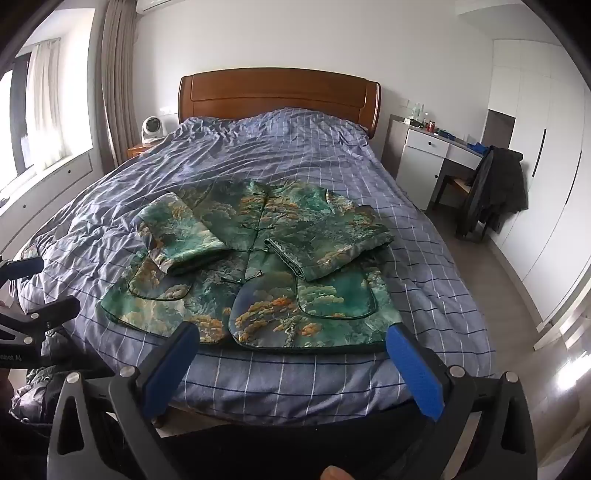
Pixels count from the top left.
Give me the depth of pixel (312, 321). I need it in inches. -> Somewhere near 13.0 in.
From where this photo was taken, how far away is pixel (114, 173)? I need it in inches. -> I'd estimate 31.3 in.
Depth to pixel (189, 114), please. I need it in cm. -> Looks like 163.9 cm.
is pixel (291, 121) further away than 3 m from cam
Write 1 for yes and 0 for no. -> 0
